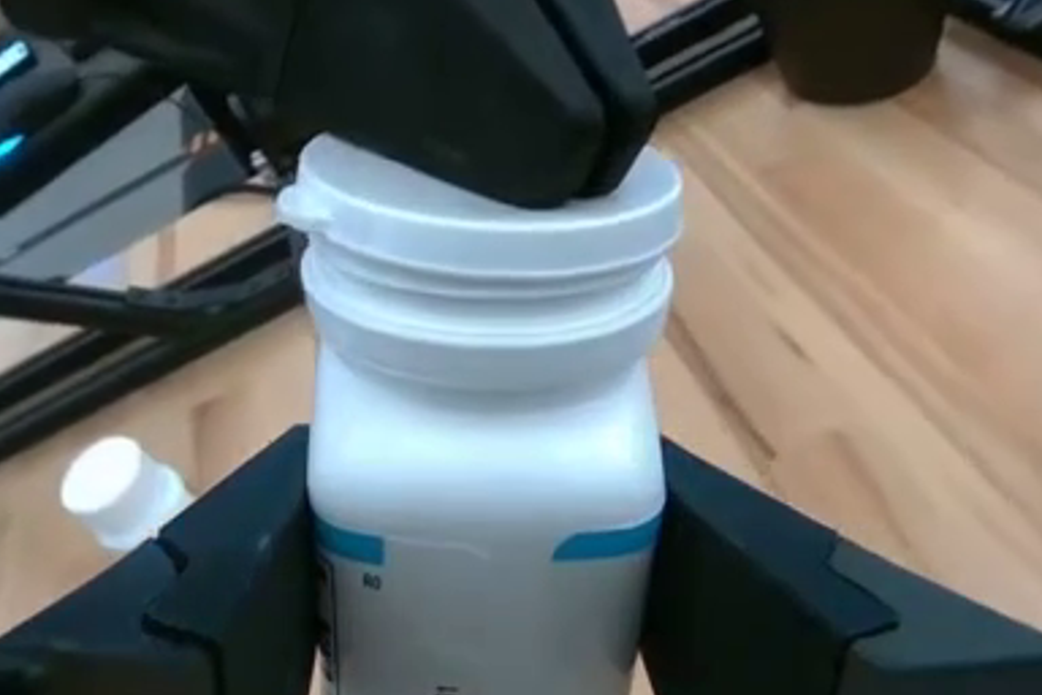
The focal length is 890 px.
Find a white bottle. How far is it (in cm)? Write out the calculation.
Position in the image: (489, 302)
Opposite edges: (310, 464), (660, 464)
Apparent size = 660 - 310 = 350 px
Real size ≈ 3.2 cm
Depth = focal length * real size / apparent size = 890 * 3.2 / 350 = 8.1 cm
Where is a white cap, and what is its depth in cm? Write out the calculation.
Position in the image: (120, 492)
Opposite edges: (87, 526), (154, 458)
Apparent size = sqrt((154 - 87)^2 + (526 - 458)^2) = 95 px
Real size ≈ 4.4 cm
Depth = focal length * real size / apparent size = 890 * 4.4 / 95 = 41.2 cm
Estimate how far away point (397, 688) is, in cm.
8.7
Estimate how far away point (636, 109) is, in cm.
7.9
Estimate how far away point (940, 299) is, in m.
0.40
